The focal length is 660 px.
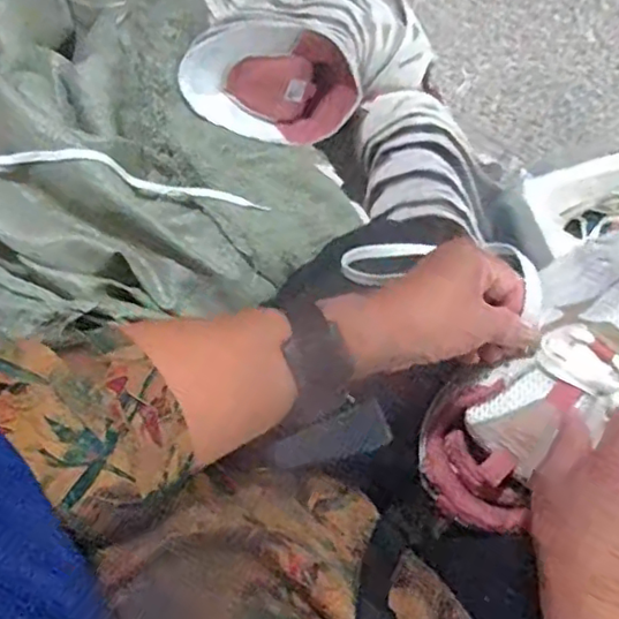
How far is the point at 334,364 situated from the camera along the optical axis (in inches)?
14.61

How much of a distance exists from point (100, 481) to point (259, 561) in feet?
0.286

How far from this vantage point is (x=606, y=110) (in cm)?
102.5

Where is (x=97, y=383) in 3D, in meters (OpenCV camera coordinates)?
(-0.100, 0.035, 0.305)

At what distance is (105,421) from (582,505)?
250 mm

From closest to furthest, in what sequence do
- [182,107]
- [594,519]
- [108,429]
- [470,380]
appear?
[108,429]
[594,519]
[470,380]
[182,107]

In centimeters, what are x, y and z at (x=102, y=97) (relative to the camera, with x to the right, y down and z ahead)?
(-22.4, -22.9, 69.3)

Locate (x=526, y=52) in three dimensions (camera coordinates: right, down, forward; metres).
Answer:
(0.344, -0.409, 1.054)

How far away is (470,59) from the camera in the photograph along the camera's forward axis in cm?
103.0

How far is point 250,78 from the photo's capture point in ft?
2.544

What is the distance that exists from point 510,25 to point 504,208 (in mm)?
399

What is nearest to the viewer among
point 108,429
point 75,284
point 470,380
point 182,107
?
point 108,429

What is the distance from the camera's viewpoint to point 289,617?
305mm

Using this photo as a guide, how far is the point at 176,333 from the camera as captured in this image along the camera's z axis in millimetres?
354

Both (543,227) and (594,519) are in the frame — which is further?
(543,227)

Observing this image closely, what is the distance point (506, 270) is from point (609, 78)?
2.613ft

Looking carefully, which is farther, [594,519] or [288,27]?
[288,27]

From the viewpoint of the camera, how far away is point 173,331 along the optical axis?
35.4cm

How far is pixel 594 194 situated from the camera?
90.1 centimetres

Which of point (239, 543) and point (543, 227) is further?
point (543, 227)

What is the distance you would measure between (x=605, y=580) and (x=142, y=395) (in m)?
0.250

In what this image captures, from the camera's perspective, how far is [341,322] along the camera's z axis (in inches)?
14.71

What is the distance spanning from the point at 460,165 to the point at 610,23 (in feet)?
1.584
